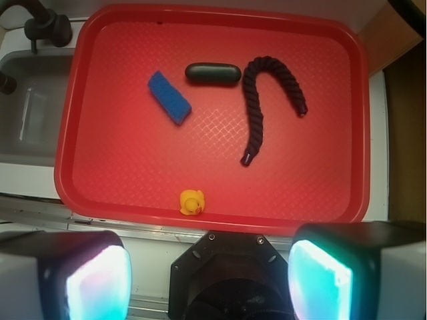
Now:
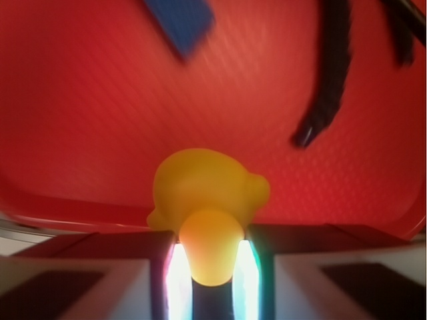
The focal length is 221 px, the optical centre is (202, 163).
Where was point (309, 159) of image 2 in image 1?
[255, 174]
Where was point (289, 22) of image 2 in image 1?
[229, 105]
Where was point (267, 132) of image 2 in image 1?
[226, 159]
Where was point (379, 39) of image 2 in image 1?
[282, 105]
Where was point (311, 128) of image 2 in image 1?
[248, 154]
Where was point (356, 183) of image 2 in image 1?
[292, 188]
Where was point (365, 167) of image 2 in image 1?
[295, 177]
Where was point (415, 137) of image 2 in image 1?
[328, 156]
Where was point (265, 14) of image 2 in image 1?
[217, 104]
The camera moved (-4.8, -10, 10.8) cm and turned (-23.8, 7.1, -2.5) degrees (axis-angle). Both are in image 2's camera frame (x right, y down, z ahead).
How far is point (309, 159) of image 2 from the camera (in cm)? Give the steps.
Match in image 1: (255, 174)
Lens distortion: small
Corrected for the turn = (255, 174) rotated by (23.8, -7.1, 2.5) degrees = (230, 81)
Disparity in x = 230 - 309 = -79 px
Pixels from centre = 230 - 202 = 28 px
Depth = (focal length × move right - pixels from centre × move ahead) / disparity = (221 × (-4.8) - 28 × 10.8) / (-79) = (-1060.8 - 302.4) / (-79) = -1363.2 / (-79) = 17.3 cm
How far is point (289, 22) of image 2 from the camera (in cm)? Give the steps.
Match in image 1: (229, 105)
Lens distortion: too large to triangulate
Depth ≈ 13.6 cm
